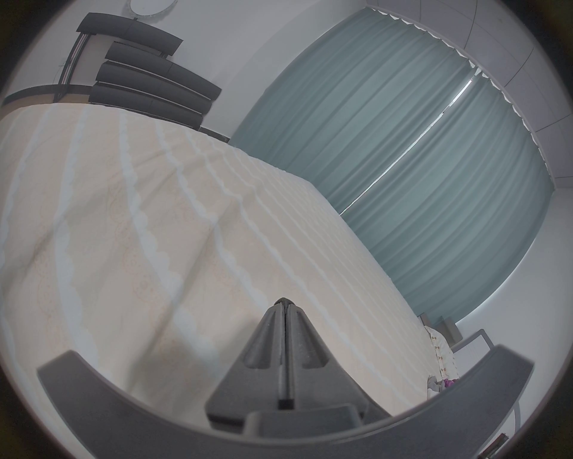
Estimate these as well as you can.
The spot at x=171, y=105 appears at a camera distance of 39.1 inches.
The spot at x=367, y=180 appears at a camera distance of 47.0 inches.
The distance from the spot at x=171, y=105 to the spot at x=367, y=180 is 76.1 inches.
